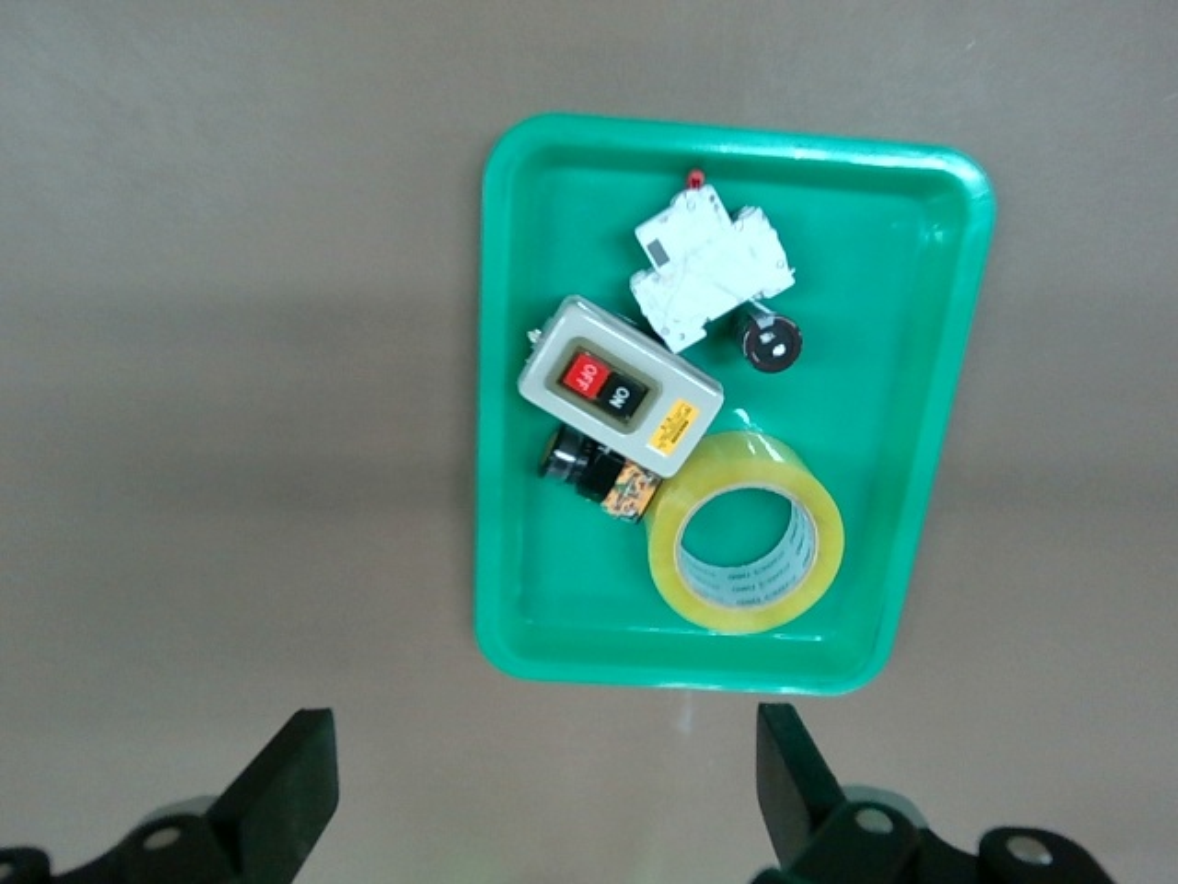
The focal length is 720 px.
Prompt: Suppose the right arm holds the green tray seen at (x=886, y=225) and the left arm holds the tape seen at (x=755, y=597), each across its width. Which arm has its fingers closer together, right arm or left arm?
Response: left arm

Prompt: Would the tape seen at (x=755, y=597) take up more room on the table than the green tray seen at (x=886, y=225)?
Response: no

